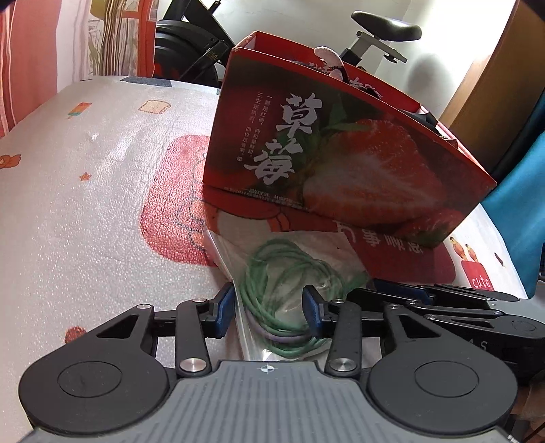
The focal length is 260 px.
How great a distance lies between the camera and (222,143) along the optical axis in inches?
7.73

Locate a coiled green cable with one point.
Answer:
[290,279]

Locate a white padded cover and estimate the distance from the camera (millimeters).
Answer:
[85, 190], 181 millimeters

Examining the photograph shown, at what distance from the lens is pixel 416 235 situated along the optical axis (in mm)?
270

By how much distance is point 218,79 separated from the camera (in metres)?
0.754

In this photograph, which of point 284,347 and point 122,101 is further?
point 122,101

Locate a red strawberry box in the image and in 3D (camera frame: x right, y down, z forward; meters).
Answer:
(334, 153), at (0.054, -0.062, 0.198)

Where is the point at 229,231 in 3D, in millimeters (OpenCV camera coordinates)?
(-32, 2, 205)

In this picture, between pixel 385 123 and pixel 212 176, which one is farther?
pixel 212 176

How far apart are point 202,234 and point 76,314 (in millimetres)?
113

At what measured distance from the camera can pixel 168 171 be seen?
22.8 centimetres

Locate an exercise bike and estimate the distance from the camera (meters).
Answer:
(191,37), 0.604 meters

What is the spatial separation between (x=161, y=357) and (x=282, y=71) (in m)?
0.200

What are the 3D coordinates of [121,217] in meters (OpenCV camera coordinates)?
(-0.117, -0.009, 0.179)

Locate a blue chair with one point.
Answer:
[521, 211]

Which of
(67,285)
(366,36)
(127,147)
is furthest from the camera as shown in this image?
(366,36)

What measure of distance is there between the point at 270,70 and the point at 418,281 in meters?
0.251

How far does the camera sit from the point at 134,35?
427 mm

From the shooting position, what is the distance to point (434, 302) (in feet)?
0.562

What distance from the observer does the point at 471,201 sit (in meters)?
0.224

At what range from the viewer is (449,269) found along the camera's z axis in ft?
0.912

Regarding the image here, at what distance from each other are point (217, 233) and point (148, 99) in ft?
0.877

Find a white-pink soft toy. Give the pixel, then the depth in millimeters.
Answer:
(328, 56), 169 millimeters
